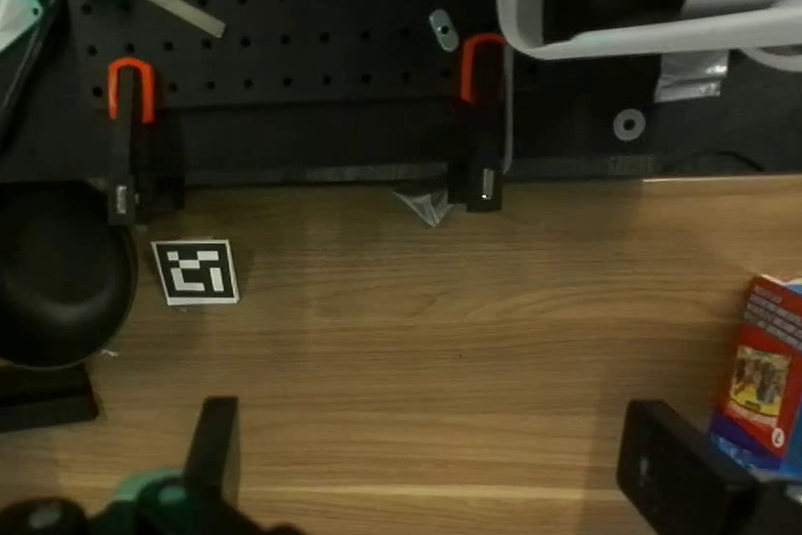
Input: left or right: which way does the marker tag located at (197, 271) go to reach the black pan located at (30, 280)? Format: JSON
Output: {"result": "left"}
Input: is the marker tag located at (197, 271) too wide for a gripper opening of 10 centimeters? Format: JSON
Output: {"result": false}
